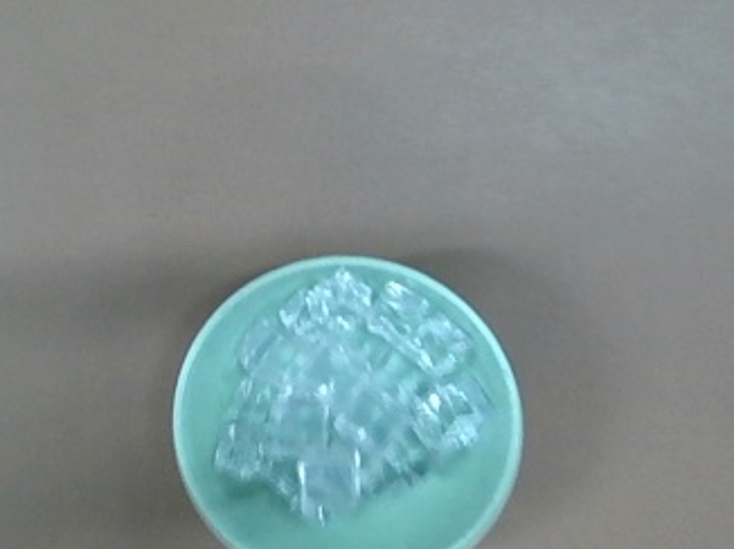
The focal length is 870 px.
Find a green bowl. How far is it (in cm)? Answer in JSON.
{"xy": [408, 532], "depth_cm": 36.0}
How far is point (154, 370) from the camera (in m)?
0.386
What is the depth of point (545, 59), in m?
0.360
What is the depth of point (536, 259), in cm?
37.5
